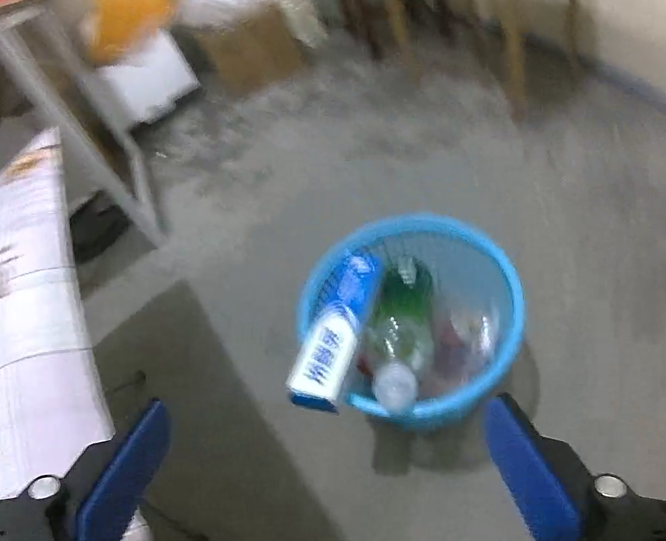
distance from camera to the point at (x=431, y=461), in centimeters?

52.5

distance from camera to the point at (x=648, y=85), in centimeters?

82.1

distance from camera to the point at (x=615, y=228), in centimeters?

63.0

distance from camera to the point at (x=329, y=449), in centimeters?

57.5

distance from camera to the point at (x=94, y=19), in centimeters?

123.8

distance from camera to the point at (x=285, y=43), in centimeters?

124.4

